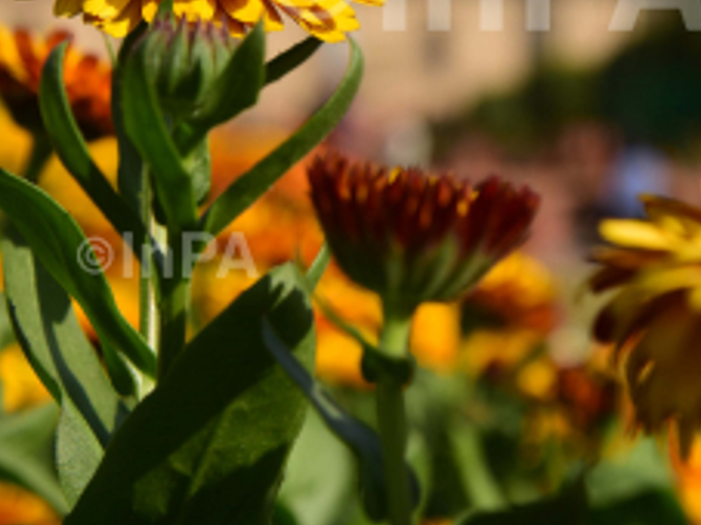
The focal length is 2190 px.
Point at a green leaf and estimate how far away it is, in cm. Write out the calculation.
Position in the image: (63, 369)
Edge pixels: (13, 239), (94, 470)
Span in the image = sqrt((94 - 13)^2 + (470 - 239)^2) = 245 px
Actual span ≈ 3.6 cm
Distance = focal length * actual span / span in the image = 2190 * 3.6 / 245 = 32.2 cm
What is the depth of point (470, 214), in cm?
32.1
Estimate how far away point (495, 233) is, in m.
0.32
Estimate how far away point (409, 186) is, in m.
0.32
